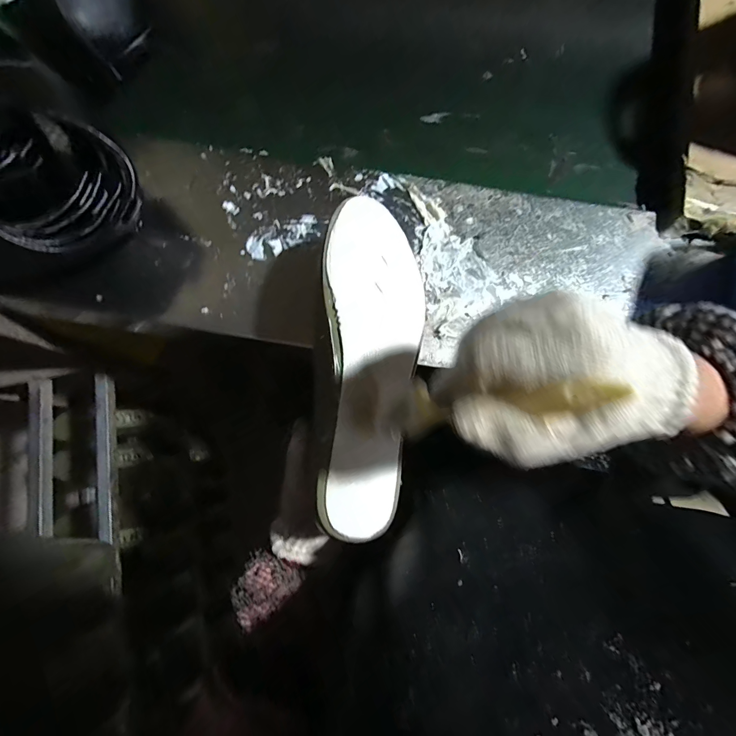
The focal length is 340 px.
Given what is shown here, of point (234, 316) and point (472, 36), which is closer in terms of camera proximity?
point (234, 316)

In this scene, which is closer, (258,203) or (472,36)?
(258,203)

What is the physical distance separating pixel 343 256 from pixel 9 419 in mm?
701

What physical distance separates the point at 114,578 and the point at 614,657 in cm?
58.9

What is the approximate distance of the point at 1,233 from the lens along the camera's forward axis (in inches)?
10.68

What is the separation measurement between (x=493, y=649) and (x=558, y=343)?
0.154 m

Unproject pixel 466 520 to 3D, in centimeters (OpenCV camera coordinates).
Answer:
(7.2, 11.2, 25.2)

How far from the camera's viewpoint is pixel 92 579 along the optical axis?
0.462m

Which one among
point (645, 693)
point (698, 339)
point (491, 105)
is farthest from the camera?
point (491, 105)

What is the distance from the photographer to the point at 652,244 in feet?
1.238

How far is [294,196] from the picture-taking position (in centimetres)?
38.7

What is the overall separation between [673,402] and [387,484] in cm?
18.2

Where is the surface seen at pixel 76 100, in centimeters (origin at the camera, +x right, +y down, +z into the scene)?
(-37.6, -34.5, 44.4)

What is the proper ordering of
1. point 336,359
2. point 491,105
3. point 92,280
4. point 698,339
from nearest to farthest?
1. point 698,339
2. point 336,359
3. point 92,280
4. point 491,105

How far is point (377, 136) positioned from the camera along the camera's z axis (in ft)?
1.401

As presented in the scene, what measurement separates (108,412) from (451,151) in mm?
616

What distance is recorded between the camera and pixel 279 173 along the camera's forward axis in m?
0.394

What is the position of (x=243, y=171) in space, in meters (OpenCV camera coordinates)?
(-0.142, -0.224, 0.392)

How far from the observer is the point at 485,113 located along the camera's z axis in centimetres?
42.8

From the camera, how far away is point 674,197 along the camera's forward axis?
374 mm

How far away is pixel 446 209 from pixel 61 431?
0.835m

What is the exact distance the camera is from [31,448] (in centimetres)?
51.2

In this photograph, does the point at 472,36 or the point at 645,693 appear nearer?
the point at 645,693
